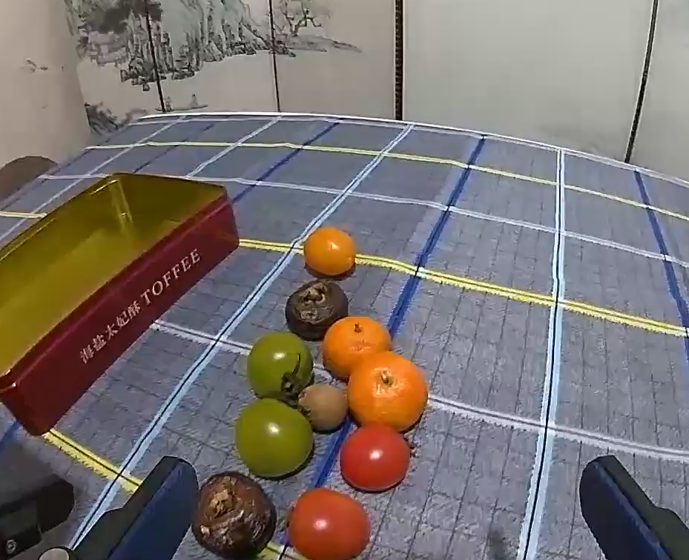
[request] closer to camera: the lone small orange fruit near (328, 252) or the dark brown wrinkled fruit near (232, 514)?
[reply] It looks like the dark brown wrinkled fruit is nearer.
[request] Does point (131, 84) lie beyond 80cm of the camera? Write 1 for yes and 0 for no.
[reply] 1
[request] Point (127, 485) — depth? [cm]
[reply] 20.4cm.
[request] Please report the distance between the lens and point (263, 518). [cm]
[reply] About 17.3cm.
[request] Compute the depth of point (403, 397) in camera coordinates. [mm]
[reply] It's about 208mm away.
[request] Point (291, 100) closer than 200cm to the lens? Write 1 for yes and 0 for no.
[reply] 1
